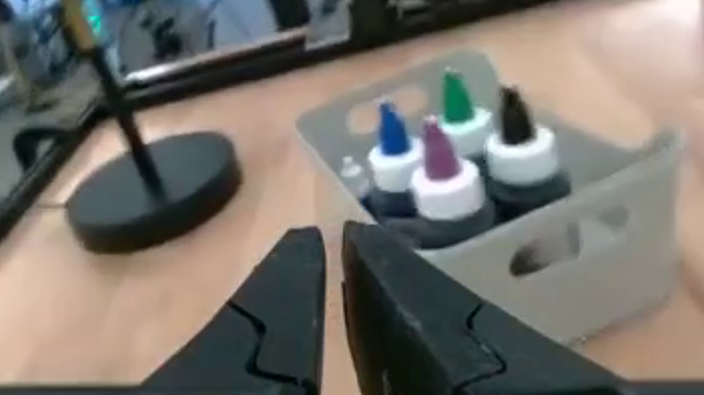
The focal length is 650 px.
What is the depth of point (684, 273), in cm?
31.2
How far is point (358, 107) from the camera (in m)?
0.45
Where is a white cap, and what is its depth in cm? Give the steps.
Location: (522, 163)
Opposite edges: (487, 163), (556, 153)
Apparent size = √((556 - 487)² + (163 - 153)²) = 70 px
Actual size ≈ 2.8 cm
Depth = focal length · actual size / apparent size = 650 · 2.8 / 70 = 26.0 cm
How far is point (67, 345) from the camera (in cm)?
41.8
